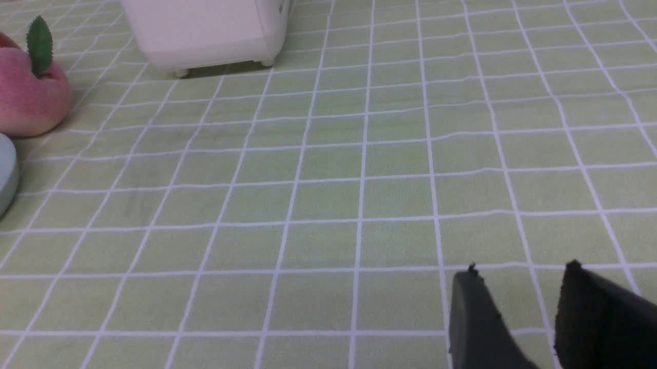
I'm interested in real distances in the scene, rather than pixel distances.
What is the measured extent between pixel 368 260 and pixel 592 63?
0.262 m

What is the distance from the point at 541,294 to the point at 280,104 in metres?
0.266

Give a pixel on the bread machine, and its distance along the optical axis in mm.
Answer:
(205,30), 413 mm

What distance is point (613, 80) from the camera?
0.362 m

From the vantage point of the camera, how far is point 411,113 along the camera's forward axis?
374mm

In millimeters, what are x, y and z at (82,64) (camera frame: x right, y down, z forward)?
(-293, -148, 536)

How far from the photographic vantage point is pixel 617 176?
0.292 metres

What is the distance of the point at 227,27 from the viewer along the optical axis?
41.2 cm

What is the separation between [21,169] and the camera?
0.397m

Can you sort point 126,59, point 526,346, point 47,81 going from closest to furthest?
point 526,346
point 47,81
point 126,59

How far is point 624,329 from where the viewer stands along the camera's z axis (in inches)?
3.36

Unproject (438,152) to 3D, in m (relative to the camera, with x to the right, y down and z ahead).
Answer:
(0.072, -0.029, 0.334)

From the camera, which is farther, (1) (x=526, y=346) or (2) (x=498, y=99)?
(2) (x=498, y=99)

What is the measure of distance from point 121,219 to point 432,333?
231 mm

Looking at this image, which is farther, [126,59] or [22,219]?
[126,59]

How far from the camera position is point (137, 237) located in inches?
12.55

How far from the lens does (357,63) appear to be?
0.444 m

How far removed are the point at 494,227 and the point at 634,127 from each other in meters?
0.136
